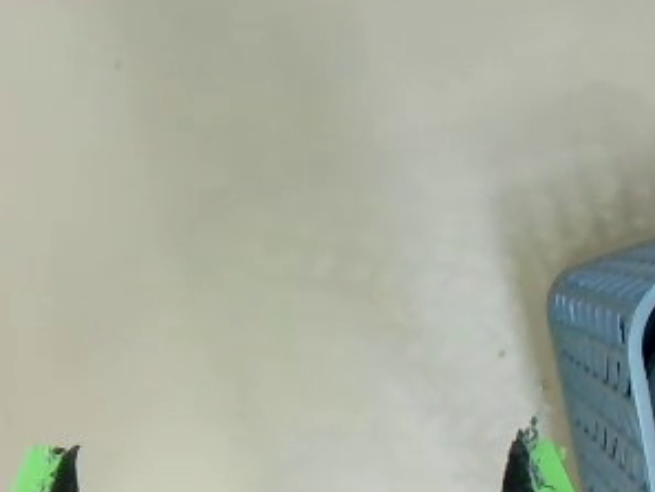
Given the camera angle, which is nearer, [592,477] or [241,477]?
[592,477]

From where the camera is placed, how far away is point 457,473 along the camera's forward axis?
1.203 ft

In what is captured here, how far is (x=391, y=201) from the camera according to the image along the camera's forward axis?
14.06 inches

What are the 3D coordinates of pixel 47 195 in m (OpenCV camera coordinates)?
(-0.130, -0.023, 0.354)

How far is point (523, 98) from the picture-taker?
13.99 inches

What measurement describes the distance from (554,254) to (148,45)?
8.27 inches

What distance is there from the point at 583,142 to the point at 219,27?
17.6 centimetres

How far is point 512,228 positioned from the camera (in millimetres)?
359

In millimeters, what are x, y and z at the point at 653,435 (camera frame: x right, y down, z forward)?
(105, 61, 237)

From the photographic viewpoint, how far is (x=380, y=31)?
1.154ft

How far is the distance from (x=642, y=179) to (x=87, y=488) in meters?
0.305

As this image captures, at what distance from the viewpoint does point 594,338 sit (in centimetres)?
28.6

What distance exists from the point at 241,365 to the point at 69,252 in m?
0.095

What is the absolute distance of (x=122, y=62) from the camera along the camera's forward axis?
1.148ft

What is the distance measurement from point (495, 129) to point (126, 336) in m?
0.194

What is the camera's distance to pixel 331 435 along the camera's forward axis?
1.194 feet

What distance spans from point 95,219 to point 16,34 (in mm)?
97

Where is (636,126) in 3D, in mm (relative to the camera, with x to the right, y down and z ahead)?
(147, -56, 357)

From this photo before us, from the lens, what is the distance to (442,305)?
36.1cm
